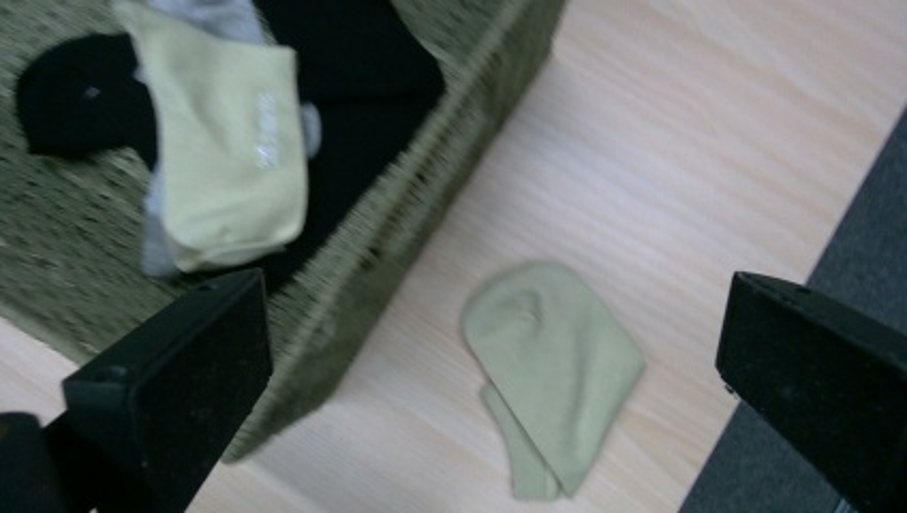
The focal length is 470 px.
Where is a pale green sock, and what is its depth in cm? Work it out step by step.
Location: (550, 370)
Endpoints: (524, 264), (592, 467)
Span in the image = √((592 − 524)² + (467 − 264)²) = 214 px
Actual span ≈ 12.1 cm
Depth = focal length × actual span / span in the image = 470 × 12.1 / 214 = 26.6 cm
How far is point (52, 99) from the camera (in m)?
0.28
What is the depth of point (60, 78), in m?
0.28
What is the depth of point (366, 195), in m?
0.28
